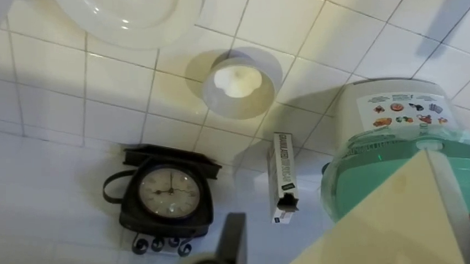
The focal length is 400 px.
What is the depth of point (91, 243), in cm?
77.0
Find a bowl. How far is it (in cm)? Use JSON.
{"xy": [257, 103], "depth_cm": 73.7}
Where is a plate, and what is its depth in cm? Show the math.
Pixel: (158, 34)
Edge pixels: (68, 15), (199, 15)
Span in the image = 199 − 68 = 131 px
Actual span ≈ 19.0 cm
Depth = focal length × actual span ÷ span in the image = 400 × 19.0 ÷ 131 = 58.0 cm
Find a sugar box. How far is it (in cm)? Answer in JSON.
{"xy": [282, 176], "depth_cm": 79.5}
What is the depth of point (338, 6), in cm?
62.8
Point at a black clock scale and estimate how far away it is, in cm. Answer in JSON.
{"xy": [169, 194], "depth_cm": 84.3}
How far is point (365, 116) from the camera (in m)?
0.69
